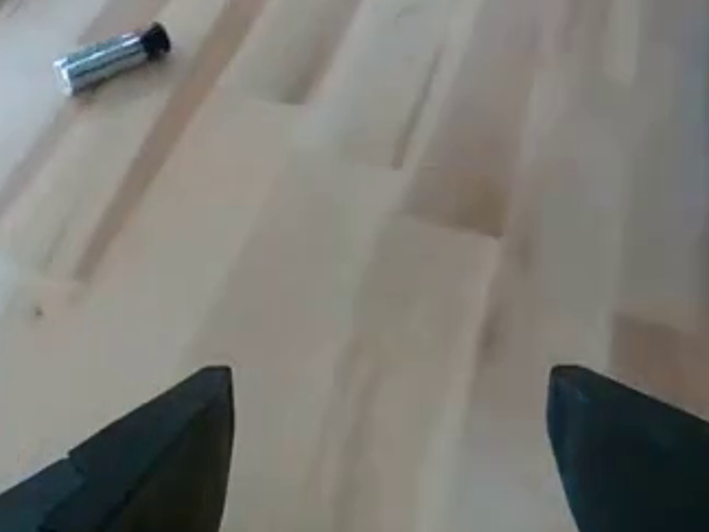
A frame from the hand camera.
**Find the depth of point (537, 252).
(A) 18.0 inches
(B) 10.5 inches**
B

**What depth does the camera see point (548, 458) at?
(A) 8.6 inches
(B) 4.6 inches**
A

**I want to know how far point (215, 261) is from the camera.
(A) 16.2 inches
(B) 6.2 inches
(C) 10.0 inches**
C

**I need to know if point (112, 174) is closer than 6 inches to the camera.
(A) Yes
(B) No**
B

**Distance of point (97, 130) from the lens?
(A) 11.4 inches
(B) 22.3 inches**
A

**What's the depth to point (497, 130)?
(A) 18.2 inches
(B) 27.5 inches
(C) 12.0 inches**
C

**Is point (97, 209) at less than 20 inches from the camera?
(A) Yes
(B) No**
A

